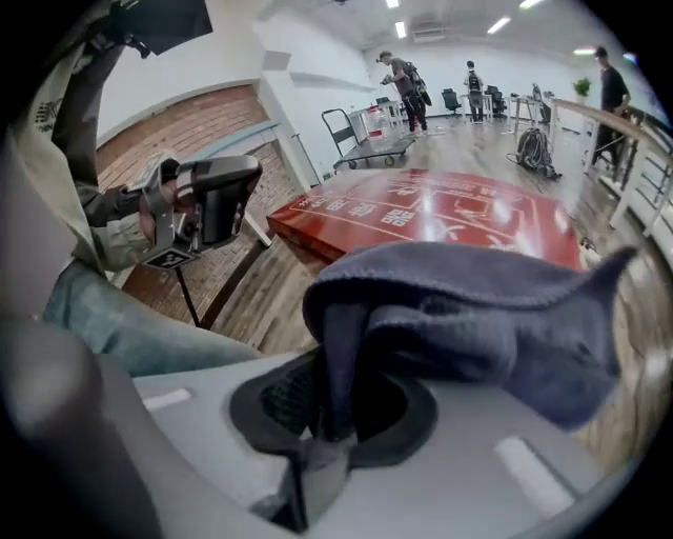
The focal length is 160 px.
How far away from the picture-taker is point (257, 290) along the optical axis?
105.5cm

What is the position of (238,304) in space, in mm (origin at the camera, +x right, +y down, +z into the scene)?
(-724, 256, 1034)

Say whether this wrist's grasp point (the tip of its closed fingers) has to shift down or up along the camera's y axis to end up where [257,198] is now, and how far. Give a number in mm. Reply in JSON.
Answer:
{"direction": "up", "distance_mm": 705}

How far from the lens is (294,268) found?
40.98 inches

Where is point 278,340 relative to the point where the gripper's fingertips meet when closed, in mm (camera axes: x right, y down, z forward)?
(-292, 304, 627)

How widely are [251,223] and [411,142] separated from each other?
2060 millimetres

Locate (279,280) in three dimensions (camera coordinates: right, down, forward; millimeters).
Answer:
(-392, 74, 1029)

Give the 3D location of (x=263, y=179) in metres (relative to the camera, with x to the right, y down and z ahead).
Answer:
(-0.705, -0.857, 1.314)

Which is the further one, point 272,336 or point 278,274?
point 278,274

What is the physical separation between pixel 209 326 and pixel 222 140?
1219mm

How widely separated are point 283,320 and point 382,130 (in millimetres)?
2027

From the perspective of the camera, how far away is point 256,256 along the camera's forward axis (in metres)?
1.328

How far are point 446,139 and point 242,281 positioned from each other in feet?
11.069

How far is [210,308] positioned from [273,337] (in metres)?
0.682

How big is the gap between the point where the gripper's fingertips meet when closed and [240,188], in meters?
0.209

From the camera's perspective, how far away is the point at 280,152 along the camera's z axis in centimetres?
60.0

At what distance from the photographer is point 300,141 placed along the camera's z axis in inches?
51.57

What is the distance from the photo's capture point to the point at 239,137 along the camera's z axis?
0.395 m

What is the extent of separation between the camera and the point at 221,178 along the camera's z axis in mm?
145

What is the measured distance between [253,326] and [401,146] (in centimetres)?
224.5

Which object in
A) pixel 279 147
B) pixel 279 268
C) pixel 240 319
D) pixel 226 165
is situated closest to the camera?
pixel 226 165

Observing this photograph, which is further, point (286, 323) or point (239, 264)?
point (239, 264)

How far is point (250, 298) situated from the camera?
1024 mm

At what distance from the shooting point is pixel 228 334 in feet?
2.899

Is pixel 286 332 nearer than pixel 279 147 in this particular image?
No

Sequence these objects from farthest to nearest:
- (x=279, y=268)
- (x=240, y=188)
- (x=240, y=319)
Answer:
(x=279, y=268) > (x=240, y=319) > (x=240, y=188)
